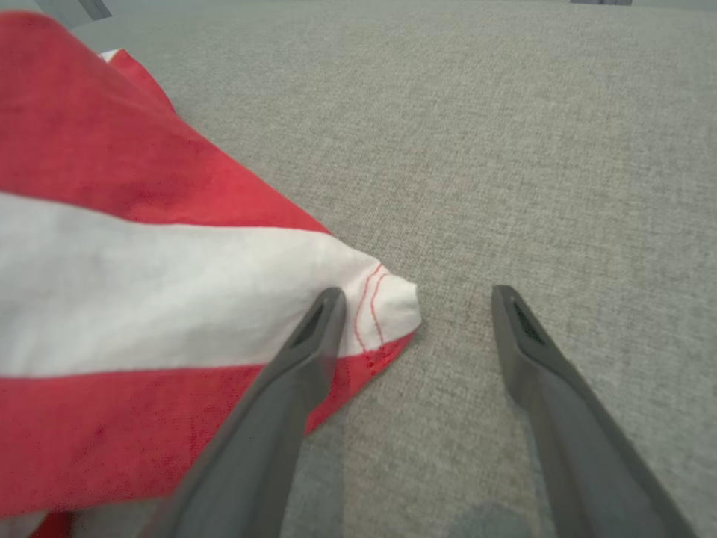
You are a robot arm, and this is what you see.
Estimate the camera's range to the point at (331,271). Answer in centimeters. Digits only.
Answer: 10.3
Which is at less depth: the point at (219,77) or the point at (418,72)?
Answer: point at (418,72)
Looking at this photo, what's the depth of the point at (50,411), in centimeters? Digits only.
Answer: 7.2
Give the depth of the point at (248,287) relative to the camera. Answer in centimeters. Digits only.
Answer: 9.3
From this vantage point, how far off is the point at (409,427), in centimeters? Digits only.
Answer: 9.3
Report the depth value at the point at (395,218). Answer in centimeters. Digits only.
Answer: 12.9
